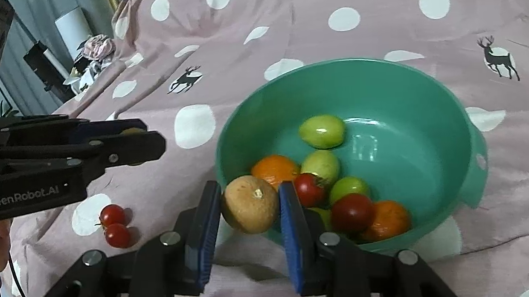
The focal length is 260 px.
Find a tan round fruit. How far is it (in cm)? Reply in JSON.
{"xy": [251, 201], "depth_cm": 10.7}
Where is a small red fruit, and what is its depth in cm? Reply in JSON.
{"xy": [116, 234], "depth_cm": 22.8}
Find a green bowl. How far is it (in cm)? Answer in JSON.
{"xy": [412, 142], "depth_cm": 22.8}
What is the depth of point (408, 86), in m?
0.222
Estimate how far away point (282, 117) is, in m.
0.279
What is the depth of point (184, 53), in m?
0.624
